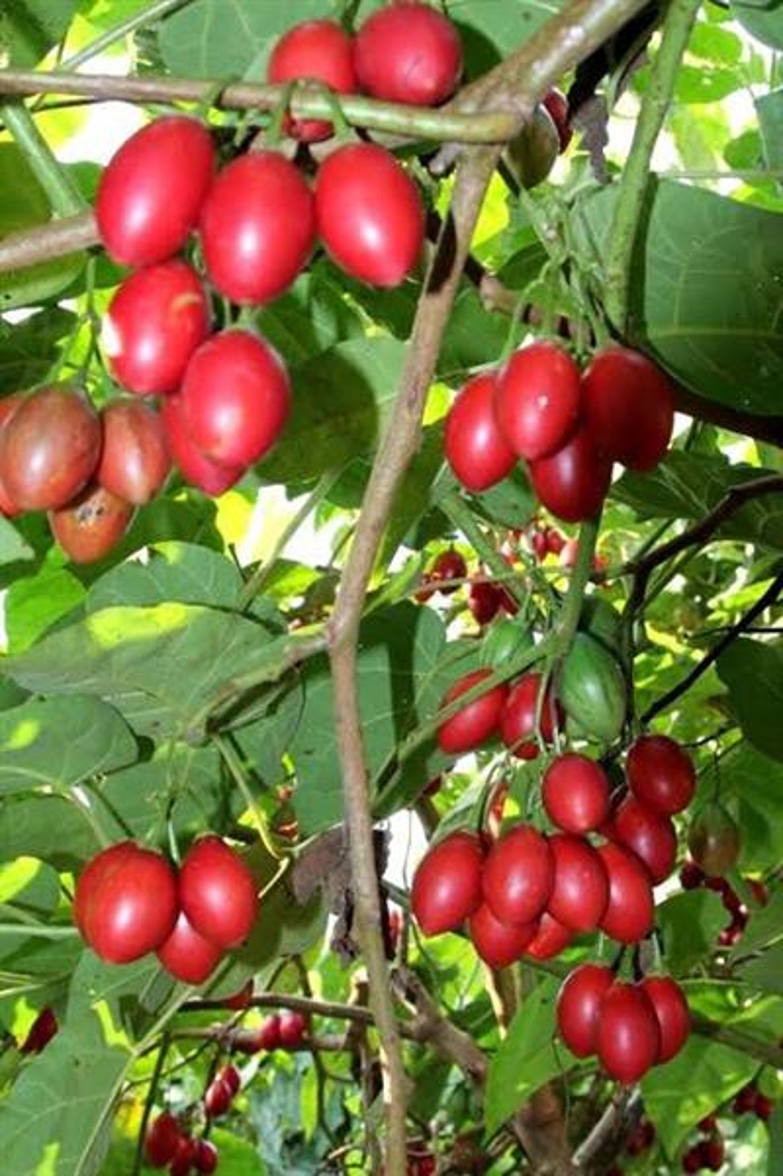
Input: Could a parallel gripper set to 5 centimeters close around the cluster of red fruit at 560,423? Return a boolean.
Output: False
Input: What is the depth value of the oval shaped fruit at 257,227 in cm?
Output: Somewhere near 94.2 centimeters.
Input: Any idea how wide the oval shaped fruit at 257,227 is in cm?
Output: Approximately 4.5 centimeters.
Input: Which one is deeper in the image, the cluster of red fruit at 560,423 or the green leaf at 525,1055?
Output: The green leaf, I'd say.
